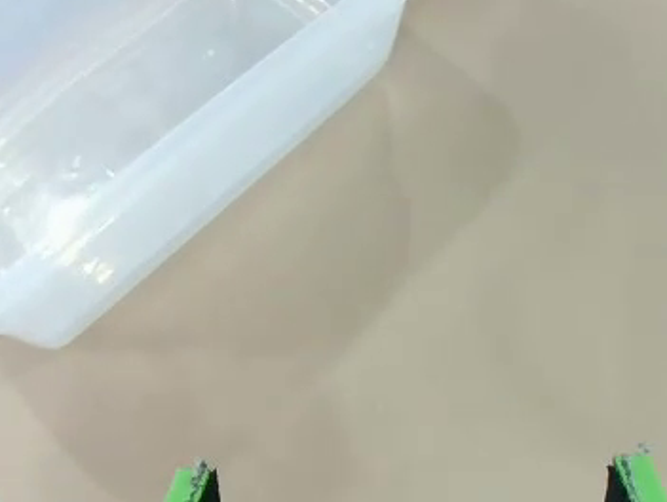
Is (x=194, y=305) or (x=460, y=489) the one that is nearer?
(x=460, y=489)

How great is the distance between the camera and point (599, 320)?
37.7 cm

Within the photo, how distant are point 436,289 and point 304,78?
13.9 cm

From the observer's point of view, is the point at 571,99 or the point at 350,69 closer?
the point at 350,69

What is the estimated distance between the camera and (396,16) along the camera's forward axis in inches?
15.34

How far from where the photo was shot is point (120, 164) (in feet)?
1.366

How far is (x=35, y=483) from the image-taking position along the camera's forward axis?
1.140 feet

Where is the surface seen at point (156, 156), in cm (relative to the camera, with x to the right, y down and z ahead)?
(-7.9, -4.2, 29.8)

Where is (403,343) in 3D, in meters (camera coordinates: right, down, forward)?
(0.038, 0.051, 0.375)

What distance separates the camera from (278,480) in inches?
13.67

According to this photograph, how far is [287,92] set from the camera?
33.8 centimetres

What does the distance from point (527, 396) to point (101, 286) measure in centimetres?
23.7

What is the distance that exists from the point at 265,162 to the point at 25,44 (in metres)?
0.196

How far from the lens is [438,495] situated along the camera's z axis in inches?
13.45

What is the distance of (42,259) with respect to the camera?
0.917 feet

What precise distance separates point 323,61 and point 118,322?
18.5 centimetres

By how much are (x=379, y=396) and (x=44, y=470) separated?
19.4 cm

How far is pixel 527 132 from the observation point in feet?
1.406

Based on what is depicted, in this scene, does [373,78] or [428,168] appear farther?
[373,78]

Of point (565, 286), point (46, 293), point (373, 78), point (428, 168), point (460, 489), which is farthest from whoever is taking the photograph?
point (373, 78)

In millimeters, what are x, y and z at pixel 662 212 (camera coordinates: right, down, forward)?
(209, -27, 405)

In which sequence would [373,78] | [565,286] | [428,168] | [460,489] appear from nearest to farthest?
[460,489]
[565,286]
[428,168]
[373,78]

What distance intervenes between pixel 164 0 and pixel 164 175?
22.2 centimetres
